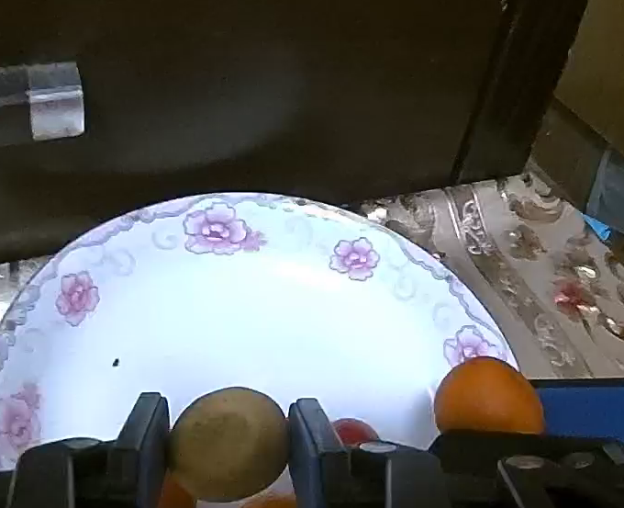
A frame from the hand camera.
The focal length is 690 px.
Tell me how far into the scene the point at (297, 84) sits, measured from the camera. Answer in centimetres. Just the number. 26.3
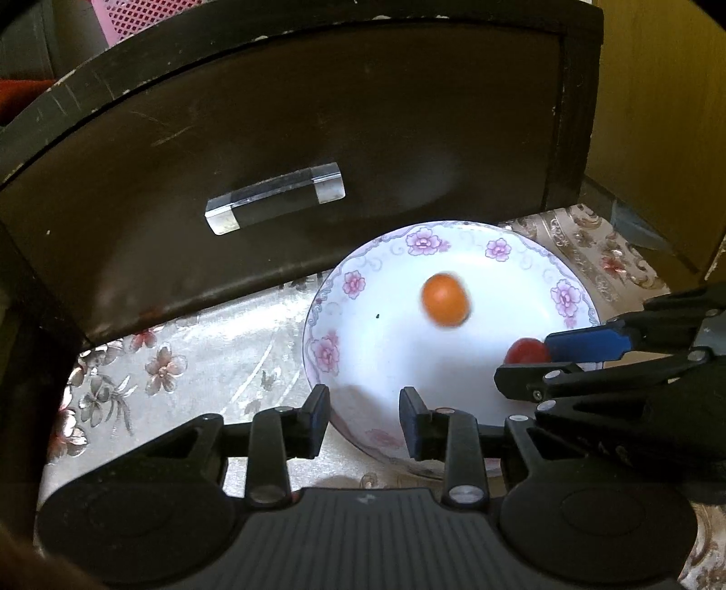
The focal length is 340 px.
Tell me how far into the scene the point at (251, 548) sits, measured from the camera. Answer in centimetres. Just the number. 4.4
